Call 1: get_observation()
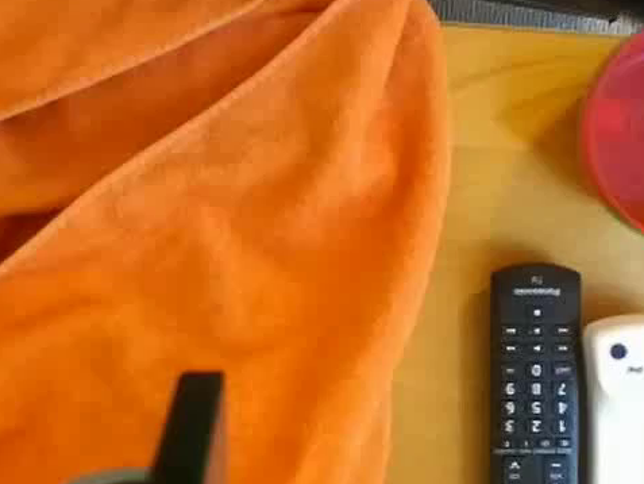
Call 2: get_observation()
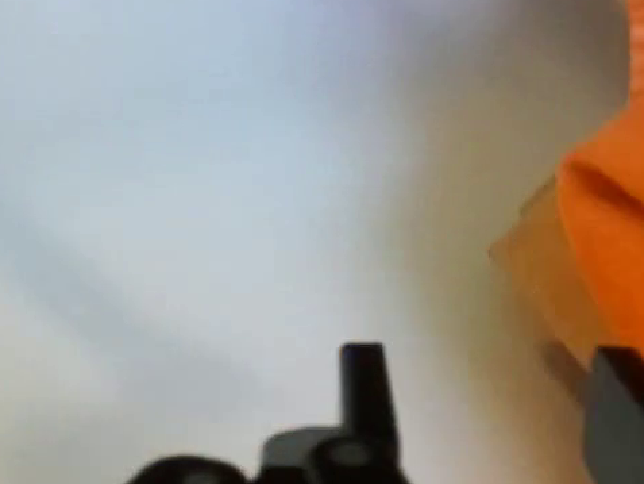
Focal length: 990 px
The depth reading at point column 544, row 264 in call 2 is 19.5 in.
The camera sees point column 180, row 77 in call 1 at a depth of 22.3 in.
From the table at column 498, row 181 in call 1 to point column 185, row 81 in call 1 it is 7.3 in.
